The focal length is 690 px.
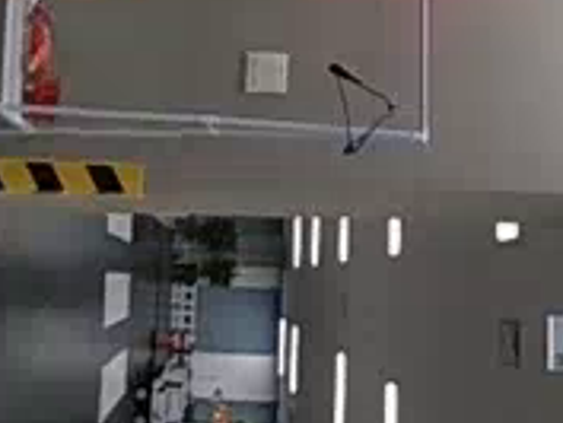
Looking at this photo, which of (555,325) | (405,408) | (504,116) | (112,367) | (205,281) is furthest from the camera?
(205,281)

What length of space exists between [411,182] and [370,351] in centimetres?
538.7

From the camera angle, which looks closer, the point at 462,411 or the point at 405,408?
the point at 462,411

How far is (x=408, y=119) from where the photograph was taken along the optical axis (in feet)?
6.99

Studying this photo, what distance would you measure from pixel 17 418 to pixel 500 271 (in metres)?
2.89

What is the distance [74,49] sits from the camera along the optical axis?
6.776ft

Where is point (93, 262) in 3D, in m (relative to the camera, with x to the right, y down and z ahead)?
(-1.630, 0.442, 5.797)

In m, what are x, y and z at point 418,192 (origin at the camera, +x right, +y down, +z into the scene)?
(0.388, -0.055, 2.159)

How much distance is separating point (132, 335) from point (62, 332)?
405.9 cm

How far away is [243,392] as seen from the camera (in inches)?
436.95

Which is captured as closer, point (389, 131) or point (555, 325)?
point (389, 131)

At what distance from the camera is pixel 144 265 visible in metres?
9.68

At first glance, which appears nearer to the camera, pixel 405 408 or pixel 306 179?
pixel 306 179

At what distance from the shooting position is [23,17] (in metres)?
1.80

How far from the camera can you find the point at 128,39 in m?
2.09

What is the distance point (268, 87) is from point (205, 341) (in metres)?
9.44

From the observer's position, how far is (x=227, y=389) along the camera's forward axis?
11109 mm

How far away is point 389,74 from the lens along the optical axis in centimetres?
214.6

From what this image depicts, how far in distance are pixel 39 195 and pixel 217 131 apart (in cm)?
64.8

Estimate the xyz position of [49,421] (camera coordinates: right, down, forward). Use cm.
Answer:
(-152.4, 139.0, 431.4)

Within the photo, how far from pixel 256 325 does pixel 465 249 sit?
22.224 feet

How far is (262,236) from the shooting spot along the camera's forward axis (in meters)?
11.81

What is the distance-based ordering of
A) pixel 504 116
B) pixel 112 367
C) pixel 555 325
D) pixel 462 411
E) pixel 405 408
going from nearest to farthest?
pixel 504 116 → pixel 555 325 → pixel 462 411 → pixel 405 408 → pixel 112 367
